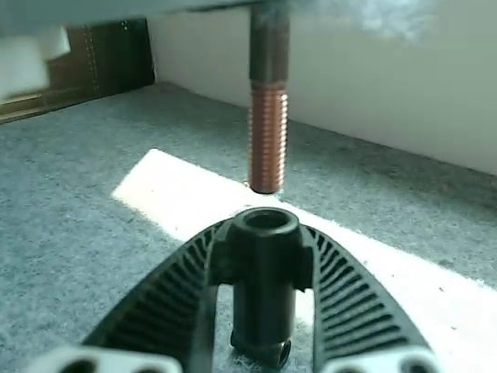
[INFO] the copper bolt length (cm): 4.7
[INFO] depth to the copper bolt (cm): 9.4
